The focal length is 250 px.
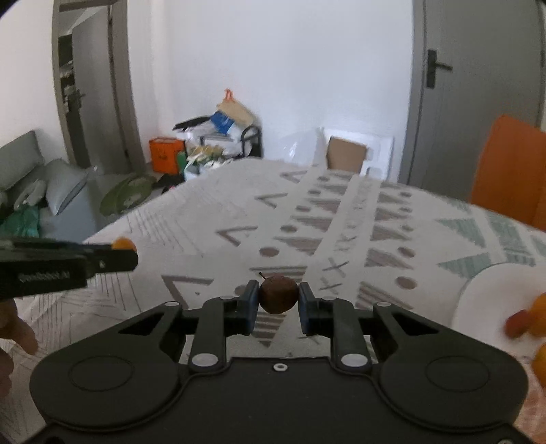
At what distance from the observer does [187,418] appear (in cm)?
3.7

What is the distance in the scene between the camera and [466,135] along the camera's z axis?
3.669ft

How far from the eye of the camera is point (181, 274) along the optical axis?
220mm

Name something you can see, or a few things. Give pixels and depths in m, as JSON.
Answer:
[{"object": "white plate", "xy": [485, 290], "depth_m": 0.150}, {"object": "round brown fruit", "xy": [278, 294], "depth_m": 0.120}]

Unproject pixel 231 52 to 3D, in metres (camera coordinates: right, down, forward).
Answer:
(-0.370, -1.297, 1.564)

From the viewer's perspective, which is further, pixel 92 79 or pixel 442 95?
pixel 92 79

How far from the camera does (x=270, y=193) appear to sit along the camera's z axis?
35.0cm

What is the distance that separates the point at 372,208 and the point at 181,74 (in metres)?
2.257

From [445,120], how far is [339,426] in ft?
5.234

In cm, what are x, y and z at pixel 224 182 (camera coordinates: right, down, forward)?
(-8.9, -6.7, 38.9)

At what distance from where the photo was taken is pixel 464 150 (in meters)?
1.165

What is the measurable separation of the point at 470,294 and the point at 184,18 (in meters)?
2.493

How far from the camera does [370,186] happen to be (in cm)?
36.7

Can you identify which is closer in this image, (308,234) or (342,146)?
(308,234)

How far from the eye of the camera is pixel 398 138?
4.513 feet

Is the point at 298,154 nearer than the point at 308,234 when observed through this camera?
No

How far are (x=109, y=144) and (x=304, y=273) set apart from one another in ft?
9.496

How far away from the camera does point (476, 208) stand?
0.312m
